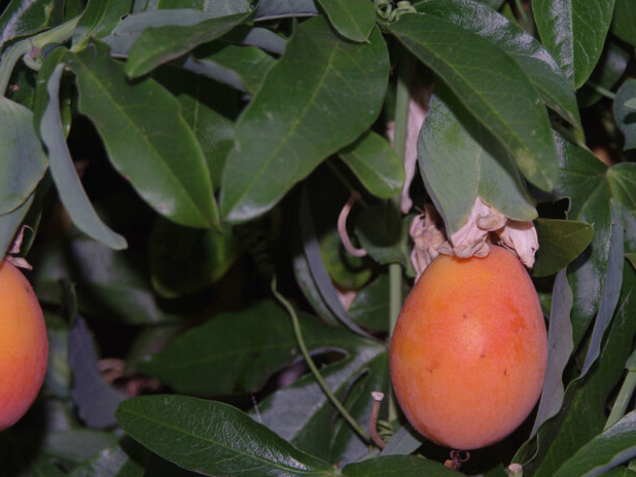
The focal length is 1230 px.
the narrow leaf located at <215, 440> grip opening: 2.1 cm
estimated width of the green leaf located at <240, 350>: 2.8 cm
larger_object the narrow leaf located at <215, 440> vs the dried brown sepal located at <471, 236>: The narrow leaf
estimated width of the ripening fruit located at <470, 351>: 4.2 cm
